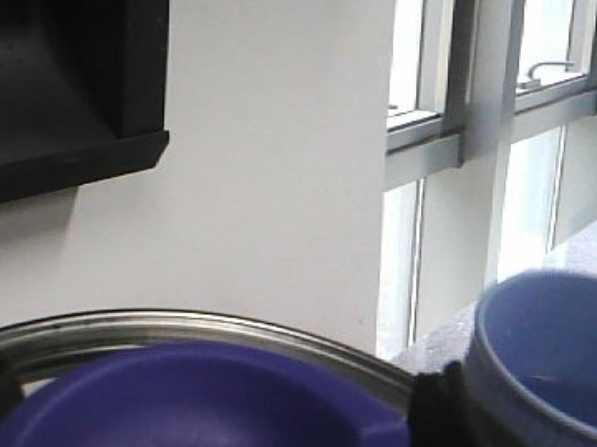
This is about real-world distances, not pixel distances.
direct distance the spot at (375,7)–the spot at (460,73): 98.4 cm.
depth order the spot at (375,7) vs the spot at (460,73) - farther: The spot at (460,73).
more distant: the spot at (2,278) or the spot at (123,290): The spot at (123,290).
the spot at (490,166) distance from lens: 170.6 cm.
the spot at (360,315) distance to camera: 83.5 cm.
the spot at (496,42) observed depth: 163.0 cm.
3D dist the spot at (360,315) to the spot at (2,278): 44.2 cm.
